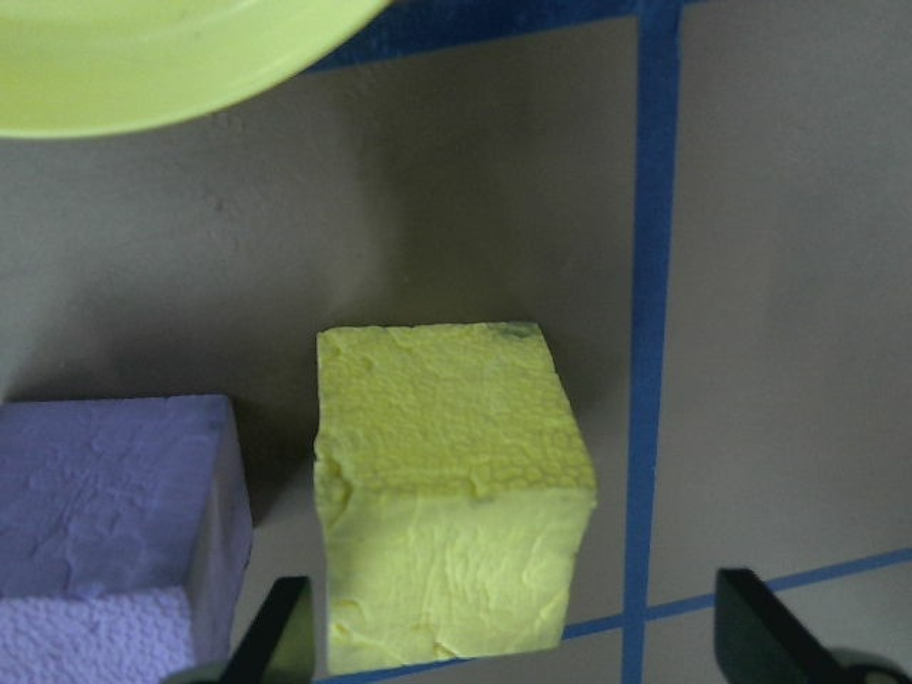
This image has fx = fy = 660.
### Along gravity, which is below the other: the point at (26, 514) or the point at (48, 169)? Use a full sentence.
Of the point at (26, 514) and the point at (48, 169), the point at (48, 169) is lower.

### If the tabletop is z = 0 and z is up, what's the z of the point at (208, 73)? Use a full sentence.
Relative to the tabletop, the height of the point at (208, 73) is 15mm.

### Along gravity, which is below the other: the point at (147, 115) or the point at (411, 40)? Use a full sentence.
The one that's lower is the point at (411, 40).

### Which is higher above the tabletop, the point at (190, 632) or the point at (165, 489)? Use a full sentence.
Of the point at (190, 632) and the point at (165, 489), the point at (190, 632) is higher.

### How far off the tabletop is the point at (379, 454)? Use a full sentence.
The point at (379, 454) is 48mm above the tabletop.

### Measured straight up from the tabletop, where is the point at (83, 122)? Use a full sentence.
Measured up from the tabletop, the point at (83, 122) is at 20mm.

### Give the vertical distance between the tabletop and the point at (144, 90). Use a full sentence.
Relative to the tabletop, the height of the point at (144, 90) is 16mm.

